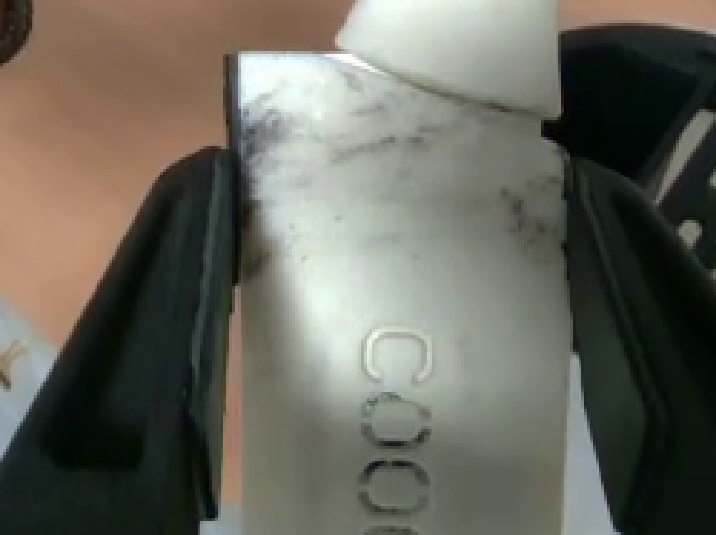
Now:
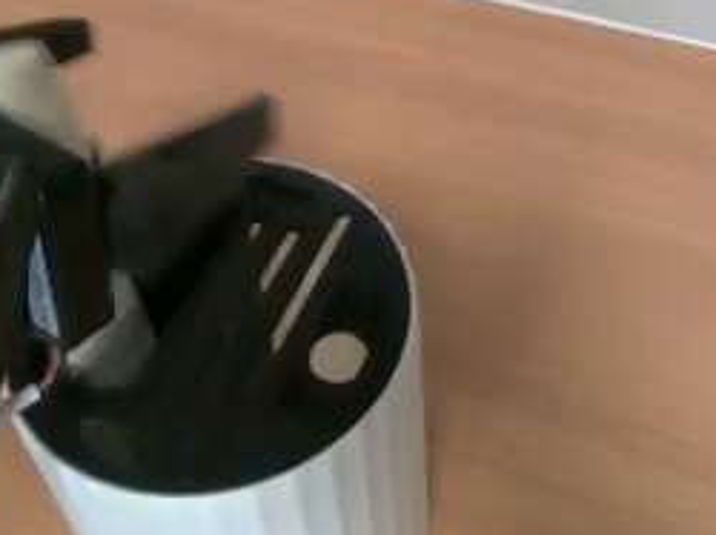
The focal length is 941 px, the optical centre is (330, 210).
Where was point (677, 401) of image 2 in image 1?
out of view
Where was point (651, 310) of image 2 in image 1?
out of view
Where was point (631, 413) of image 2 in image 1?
out of view
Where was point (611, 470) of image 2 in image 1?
out of view
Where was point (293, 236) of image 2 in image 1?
out of view
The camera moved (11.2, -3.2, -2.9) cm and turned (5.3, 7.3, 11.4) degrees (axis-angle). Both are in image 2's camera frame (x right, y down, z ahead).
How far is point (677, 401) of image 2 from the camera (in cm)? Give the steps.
Match in image 1: out of view, so can't triangulate
Depth ≈ 53.2 cm
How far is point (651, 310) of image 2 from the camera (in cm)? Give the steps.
Match in image 1: out of view, so can't triangulate
Depth ≈ 57.8 cm
